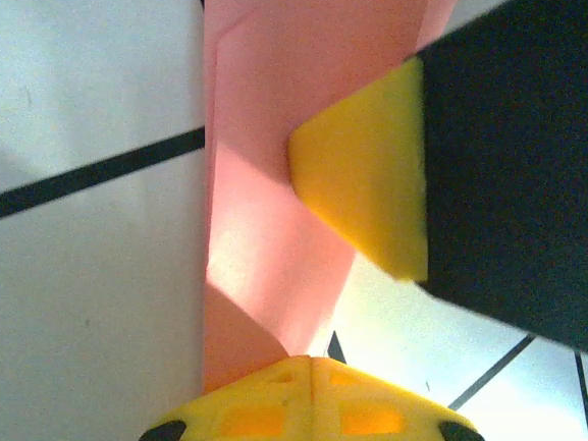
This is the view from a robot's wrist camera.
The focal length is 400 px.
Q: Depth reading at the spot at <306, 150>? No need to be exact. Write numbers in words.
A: Eighty millimetres
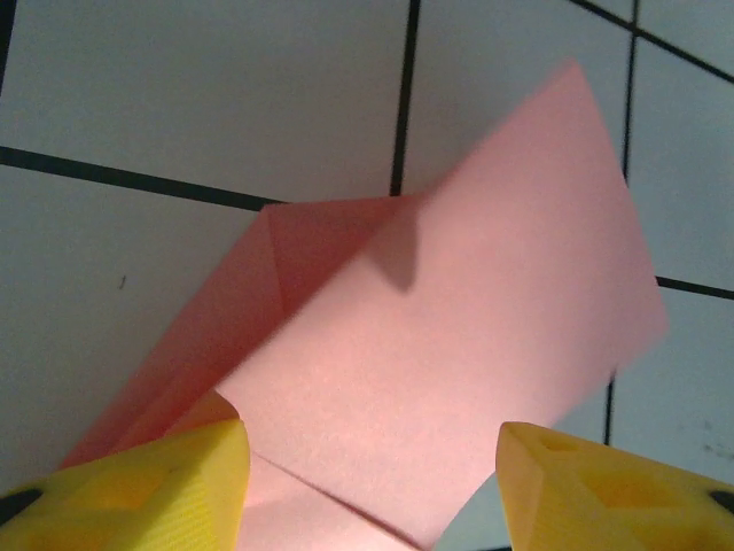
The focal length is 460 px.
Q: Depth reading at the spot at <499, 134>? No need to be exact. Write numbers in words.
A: One hundred fifty-three millimetres
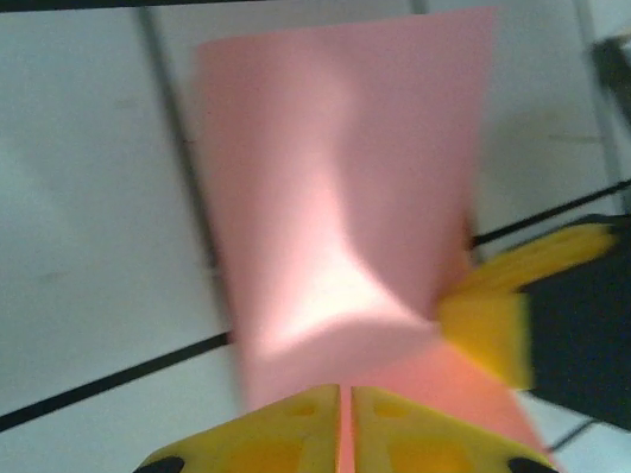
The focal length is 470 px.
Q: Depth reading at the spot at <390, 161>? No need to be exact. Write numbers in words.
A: One hundred sixty-nine millimetres
